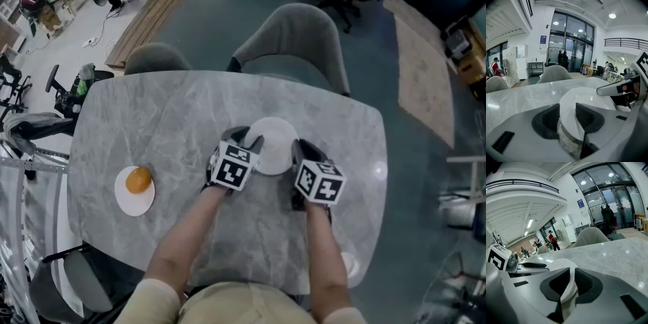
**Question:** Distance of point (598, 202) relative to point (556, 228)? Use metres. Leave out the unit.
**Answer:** 2.93

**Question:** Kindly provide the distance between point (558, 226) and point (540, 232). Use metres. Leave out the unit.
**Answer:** 2.93

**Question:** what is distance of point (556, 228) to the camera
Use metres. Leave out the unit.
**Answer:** 3.14

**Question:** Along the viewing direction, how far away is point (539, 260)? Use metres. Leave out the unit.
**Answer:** 0.34

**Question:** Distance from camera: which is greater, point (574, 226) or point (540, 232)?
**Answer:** point (540, 232)

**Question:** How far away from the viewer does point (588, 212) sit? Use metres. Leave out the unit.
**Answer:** 2.11

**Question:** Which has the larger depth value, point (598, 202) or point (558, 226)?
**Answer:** point (558, 226)

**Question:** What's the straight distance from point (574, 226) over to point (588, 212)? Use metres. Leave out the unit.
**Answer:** 1.05

